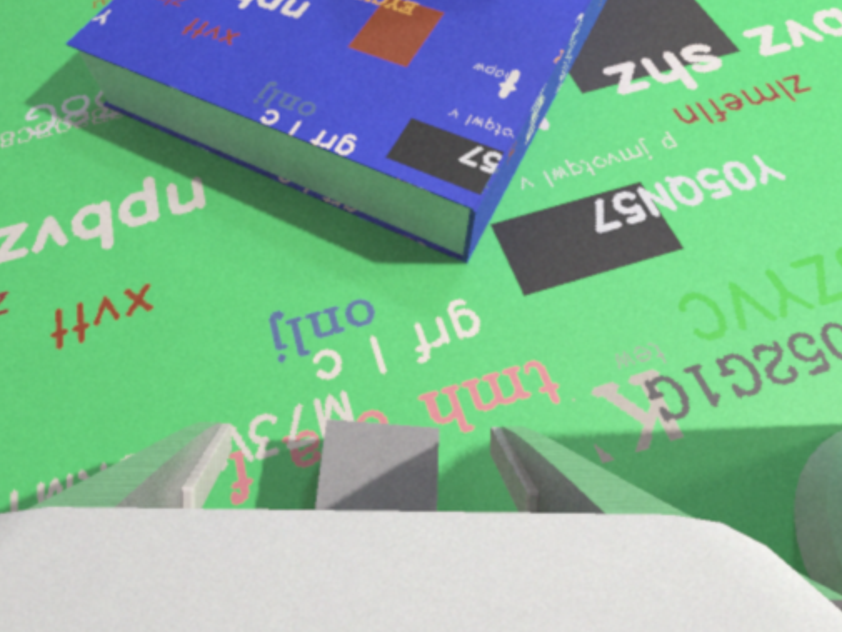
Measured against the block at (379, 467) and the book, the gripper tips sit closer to the block.
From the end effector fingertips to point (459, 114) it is 10.5 centimeters.
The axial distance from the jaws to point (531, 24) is 7.7 centimeters.
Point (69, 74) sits 20.9 centimeters from the gripper's fingertips.
